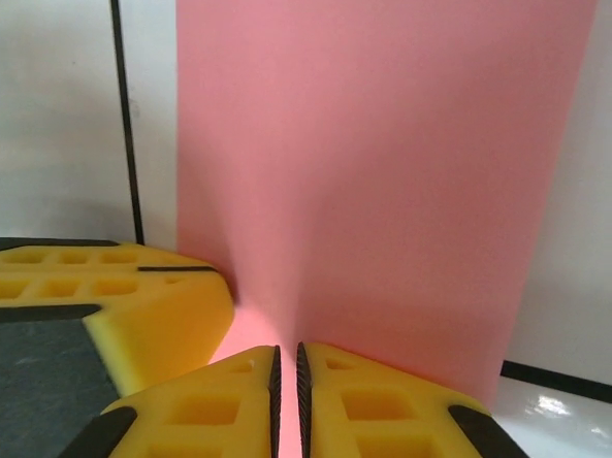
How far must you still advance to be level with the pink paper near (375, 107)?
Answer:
19 mm
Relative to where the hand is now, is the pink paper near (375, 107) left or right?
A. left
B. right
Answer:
B
